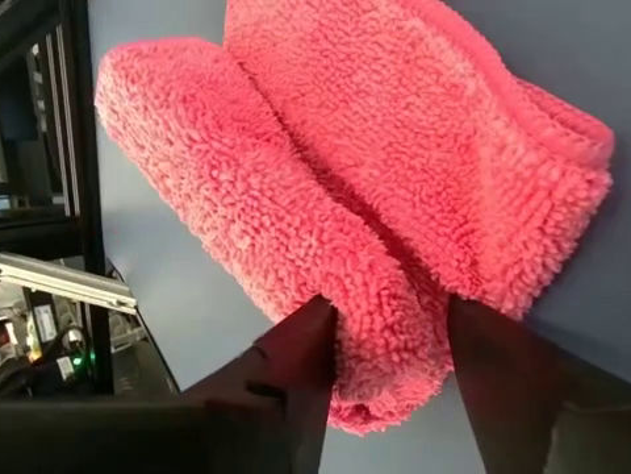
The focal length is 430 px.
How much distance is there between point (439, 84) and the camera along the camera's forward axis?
0.100m

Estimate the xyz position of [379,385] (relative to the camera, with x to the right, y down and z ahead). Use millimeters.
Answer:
(15, 34, 97)

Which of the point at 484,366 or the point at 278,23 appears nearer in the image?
the point at 484,366

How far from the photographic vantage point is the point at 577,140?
0.265 ft

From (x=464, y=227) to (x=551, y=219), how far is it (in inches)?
0.81

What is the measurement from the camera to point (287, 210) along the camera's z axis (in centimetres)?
10.9

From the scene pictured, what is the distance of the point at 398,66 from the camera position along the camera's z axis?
10.8cm

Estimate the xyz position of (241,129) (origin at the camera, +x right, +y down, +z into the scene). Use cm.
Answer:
(-2.2, -3.2, 12.8)

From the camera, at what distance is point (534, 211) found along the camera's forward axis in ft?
0.277

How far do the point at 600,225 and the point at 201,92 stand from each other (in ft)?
0.369

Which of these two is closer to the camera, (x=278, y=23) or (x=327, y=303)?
(x=327, y=303)

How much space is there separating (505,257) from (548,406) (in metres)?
0.040

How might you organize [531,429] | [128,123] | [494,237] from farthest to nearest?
[128,123] > [494,237] > [531,429]

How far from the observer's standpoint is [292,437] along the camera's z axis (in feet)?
0.205

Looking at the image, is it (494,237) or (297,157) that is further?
(297,157)

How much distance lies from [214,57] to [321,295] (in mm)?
93

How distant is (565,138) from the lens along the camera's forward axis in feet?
0.268

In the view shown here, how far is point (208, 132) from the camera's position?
12.1 cm

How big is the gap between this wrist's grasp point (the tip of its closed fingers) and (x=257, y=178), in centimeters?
4.9

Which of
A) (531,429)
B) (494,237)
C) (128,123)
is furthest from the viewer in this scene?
(128,123)

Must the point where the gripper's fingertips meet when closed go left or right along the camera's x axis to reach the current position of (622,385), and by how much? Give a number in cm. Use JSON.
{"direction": "right", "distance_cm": 2.5}

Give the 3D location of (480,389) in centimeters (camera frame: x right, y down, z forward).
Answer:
(3.3, 3.0, 8.1)

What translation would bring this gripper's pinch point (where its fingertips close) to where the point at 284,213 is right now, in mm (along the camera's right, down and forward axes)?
(-27, -25, 1)

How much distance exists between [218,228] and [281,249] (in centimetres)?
2.1

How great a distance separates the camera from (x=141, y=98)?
12.7 cm

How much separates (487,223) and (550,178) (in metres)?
0.017

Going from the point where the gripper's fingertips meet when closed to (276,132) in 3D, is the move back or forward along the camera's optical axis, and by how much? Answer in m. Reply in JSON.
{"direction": "forward", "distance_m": 0.029}
